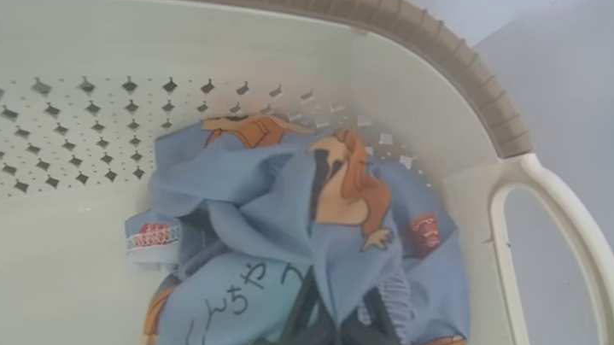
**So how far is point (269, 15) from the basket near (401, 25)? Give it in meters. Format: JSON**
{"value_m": 0.042}

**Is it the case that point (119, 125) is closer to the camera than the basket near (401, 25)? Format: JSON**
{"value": false}

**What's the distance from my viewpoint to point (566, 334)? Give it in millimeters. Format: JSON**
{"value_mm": 308}

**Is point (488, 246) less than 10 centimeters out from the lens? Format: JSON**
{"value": false}

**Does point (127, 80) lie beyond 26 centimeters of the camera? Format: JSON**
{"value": false}

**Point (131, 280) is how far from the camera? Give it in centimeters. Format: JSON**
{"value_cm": 23.3}

